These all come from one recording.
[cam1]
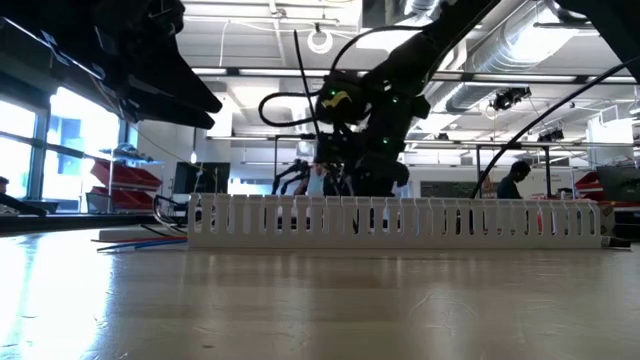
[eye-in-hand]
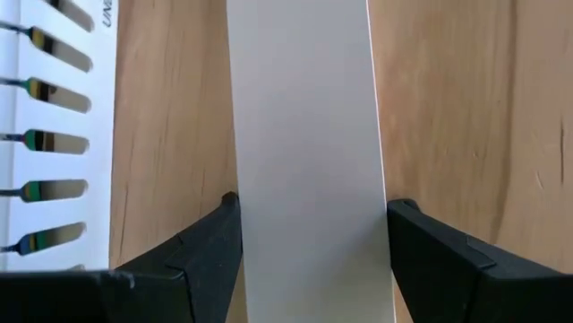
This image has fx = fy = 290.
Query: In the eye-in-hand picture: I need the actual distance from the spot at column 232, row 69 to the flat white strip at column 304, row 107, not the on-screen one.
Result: 3 centimetres
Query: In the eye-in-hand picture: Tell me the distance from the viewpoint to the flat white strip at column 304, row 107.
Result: 10 centimetres
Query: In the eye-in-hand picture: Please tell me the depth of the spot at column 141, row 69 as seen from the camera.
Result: 10 centimetres
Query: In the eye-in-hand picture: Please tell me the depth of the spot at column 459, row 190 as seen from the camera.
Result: 9 centimetres
